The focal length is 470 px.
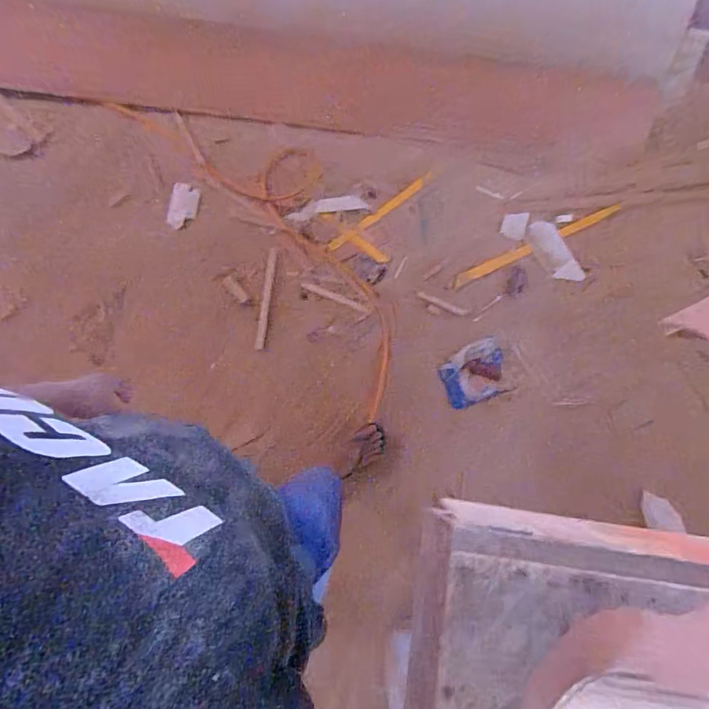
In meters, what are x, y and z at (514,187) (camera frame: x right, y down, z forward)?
(0.579, -0.605, 1.695)

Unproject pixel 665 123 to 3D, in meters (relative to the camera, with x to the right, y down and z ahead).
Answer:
(1.143, -0.851, 1.721)

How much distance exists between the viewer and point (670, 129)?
5.656 ft

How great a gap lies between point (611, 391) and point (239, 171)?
4.855ft

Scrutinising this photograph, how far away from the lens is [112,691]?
249 millimetres

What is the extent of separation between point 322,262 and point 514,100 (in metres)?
0.911

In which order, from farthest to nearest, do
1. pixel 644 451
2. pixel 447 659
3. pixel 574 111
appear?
pixel 574 111, pixel 644 451, pixel 447 659

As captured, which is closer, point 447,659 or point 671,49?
point 447,659

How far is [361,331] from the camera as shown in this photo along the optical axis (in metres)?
1.581

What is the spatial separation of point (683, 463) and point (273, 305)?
1.401 m

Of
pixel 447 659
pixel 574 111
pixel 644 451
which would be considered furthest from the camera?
pixel 574 111

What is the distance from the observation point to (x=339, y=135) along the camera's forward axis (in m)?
1.703

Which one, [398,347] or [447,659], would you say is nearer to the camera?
[447,659]

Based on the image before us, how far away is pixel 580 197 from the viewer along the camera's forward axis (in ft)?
5.407

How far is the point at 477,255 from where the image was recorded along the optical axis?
1.620 metres

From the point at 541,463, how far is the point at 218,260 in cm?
126.5

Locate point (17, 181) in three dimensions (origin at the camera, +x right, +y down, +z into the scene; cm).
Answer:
(-123.4, -63.5, 171.5)

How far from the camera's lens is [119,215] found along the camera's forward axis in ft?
5.563

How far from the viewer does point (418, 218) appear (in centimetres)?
165.4

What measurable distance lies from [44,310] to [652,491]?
2.036 meters

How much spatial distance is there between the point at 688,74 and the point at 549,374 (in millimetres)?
1177

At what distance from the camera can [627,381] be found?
154.3 centimetres

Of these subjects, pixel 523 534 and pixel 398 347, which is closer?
pixel 523 534
